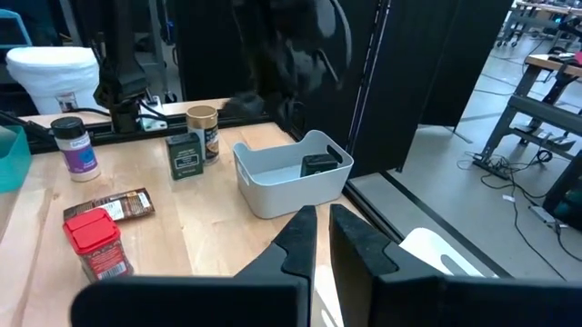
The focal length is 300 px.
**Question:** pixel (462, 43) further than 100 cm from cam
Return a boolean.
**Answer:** true

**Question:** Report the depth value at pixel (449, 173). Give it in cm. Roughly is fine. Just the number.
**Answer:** 225

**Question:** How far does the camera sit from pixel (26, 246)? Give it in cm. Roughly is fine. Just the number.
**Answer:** 41

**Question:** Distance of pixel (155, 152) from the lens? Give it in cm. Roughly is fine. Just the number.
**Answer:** 63

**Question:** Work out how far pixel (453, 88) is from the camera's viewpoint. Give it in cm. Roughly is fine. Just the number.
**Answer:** 261

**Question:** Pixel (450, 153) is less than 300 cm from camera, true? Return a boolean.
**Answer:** true

